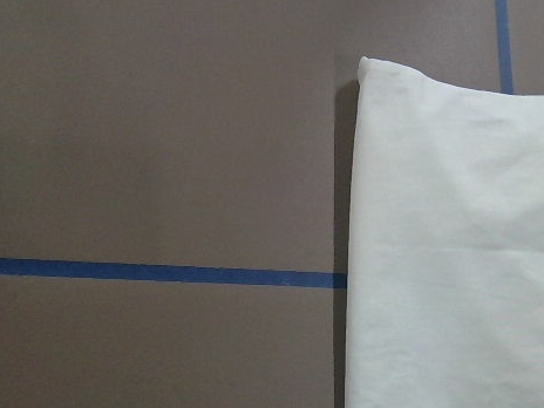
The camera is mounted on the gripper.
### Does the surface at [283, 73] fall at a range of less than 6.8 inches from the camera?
no

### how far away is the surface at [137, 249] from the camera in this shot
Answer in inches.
13.7

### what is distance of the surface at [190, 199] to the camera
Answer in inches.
14.1

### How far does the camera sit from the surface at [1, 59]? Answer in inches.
14.4

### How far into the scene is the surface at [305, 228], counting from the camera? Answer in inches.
14.3

